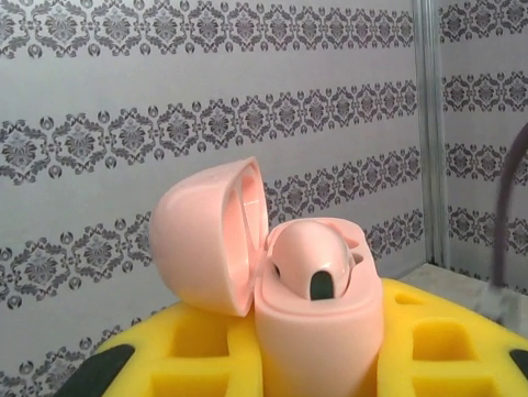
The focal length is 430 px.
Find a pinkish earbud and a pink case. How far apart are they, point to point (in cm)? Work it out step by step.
Pinkish earbud: at (311, 255), depth ≈ 6.8 cm
Pink case: at (218, 257), depth ≈ 6.2 cm
Difference in the image plane ≈ 1.3 cm
Depth difference = 6.8 - 6.2 = 0.6 cm
Total distance = √(difference in the image plane² + depth difference²) = √(1.3² + 0.6²) = 1.4 cm
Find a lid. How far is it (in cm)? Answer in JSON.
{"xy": [209, 224], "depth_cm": 6.2}
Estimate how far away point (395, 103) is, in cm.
84.5
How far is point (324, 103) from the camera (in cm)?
73.3
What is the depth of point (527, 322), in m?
0.646
